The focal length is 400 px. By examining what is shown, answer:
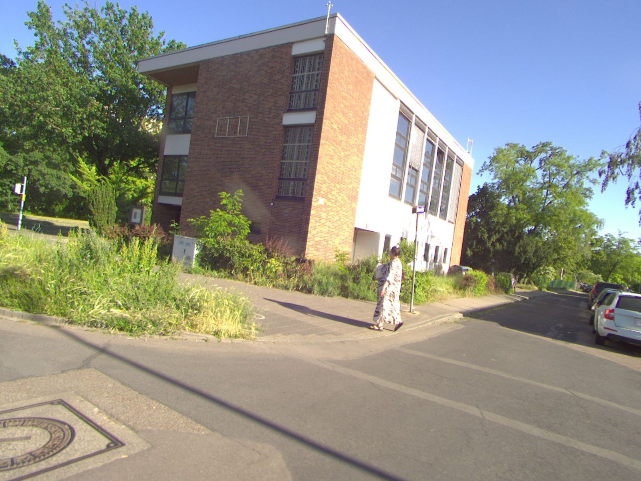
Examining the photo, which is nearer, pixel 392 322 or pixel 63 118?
pixel 392 322

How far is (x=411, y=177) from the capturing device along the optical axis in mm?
24073

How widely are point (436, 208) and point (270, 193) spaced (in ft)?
50.8

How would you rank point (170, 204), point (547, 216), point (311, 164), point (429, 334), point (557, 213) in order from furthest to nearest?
point (557, 213)
point (547, 216)
point (170, 204)
point (311, 164)
point (429, 334)

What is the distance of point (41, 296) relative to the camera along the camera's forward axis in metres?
5.81

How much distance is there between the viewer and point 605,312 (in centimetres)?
969

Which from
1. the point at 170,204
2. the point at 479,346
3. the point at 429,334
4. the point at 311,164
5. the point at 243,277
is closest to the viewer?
the point at 479,346

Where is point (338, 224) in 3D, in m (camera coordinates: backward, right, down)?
(-17.50, 0.79, -0.67)

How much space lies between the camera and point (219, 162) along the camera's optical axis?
62.7 ft

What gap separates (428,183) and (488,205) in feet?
79.8

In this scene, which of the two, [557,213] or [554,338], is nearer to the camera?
[554,338]

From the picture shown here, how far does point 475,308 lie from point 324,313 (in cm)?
803

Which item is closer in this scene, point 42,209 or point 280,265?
point 280,265

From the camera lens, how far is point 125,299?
594 cm

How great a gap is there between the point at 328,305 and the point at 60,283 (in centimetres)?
595

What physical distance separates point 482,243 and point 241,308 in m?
43.1

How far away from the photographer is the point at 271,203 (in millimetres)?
17052

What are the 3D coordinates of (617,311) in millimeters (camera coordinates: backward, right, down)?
(-9406, 7315, 1674)

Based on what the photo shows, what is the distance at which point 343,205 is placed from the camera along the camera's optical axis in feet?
57.8

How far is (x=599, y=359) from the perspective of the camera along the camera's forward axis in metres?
8.01

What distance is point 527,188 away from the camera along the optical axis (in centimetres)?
4608

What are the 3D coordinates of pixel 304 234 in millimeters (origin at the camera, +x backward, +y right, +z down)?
(-15886, -617, -214)

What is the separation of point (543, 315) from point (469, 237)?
30413 mm
